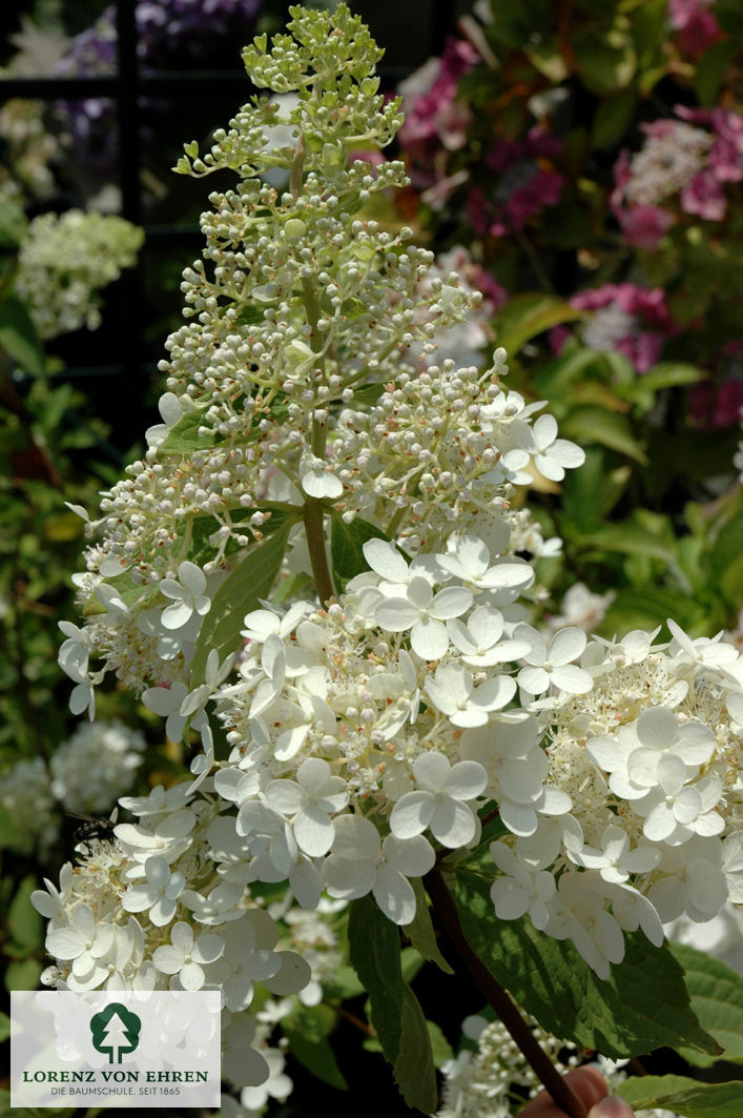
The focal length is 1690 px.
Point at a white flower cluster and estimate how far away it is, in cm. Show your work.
Position in the image: (394, 631)
Endpoints: (253, 52), (605, 975)
Span in the image = √((605 − 253)² + (975 − 52)²) = 988 px
Actual span ≈ 26.8 cm
Distance from the camera = focal length × actual span / span in the image = 1690 × 26.8 / 988 = 45.8 cm
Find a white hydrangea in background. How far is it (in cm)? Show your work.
Position in the image: (73, 266)
Endpoints: (33, 319), (111, 215)
Span in the image = √((111 − 33)² + (319 − 215)²) = 130 px
Actual span ≈ 8.8 cm
Distance from the camera = focal length × actual span / span in the image = 1690 × 8.8 / 130 = 114.4 cm
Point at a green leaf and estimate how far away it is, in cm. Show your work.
Position in the image: (577, 983)
Endpoints: (447, 881), (715, 1051)
Span in the image = √((715 − 447)² + (1051 − 881)²) = 317 px
Actual span ≈ 8.8 cm
Distance from the camera = focal length × actual span / span in the image = 1690 × 8.8 / 317 = 46.9 cm
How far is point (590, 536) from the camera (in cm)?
100.2
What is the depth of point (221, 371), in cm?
45.8
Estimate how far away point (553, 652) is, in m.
0.452
